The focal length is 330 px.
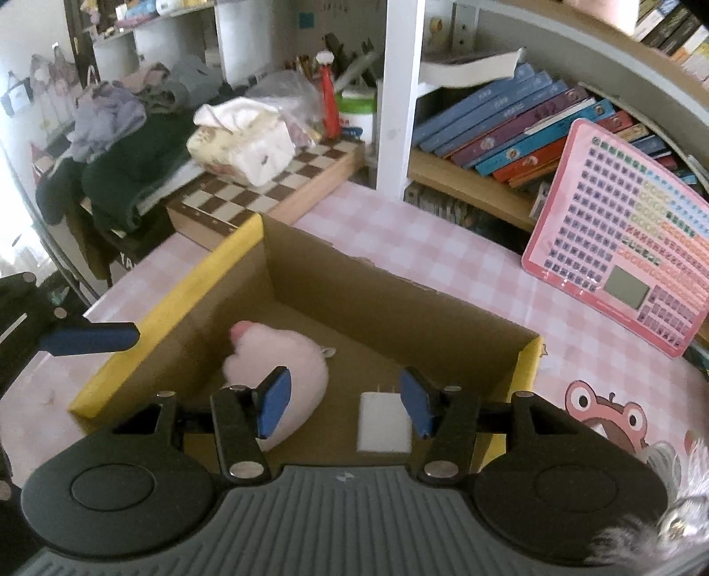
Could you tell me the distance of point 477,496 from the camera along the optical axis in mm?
47

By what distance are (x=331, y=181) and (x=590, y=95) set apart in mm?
394

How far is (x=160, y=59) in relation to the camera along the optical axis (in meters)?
0.668

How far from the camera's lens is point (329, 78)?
41.2cm

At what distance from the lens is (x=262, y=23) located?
524 millimetres

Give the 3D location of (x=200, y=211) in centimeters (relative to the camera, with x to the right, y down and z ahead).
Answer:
(-17.8, -10.5, 37.7)

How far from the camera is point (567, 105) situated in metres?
0.300

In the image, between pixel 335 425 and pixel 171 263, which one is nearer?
pixel 335 425

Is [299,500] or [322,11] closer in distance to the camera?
[299,500]

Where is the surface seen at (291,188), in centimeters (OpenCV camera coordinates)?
(-6.6, -13.5, 40.1)

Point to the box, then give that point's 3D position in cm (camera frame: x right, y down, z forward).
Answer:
(186,297), at (-11.3, 0.1, 22.0)

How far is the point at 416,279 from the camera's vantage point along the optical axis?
0.373 meters

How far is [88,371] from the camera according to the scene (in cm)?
28.7

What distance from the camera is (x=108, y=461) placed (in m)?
0.049

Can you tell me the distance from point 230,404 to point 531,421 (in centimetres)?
8.3

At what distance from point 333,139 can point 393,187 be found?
13.1 centimetres

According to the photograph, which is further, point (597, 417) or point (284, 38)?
point (284, 38)

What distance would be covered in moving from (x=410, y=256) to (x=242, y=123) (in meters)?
0.274
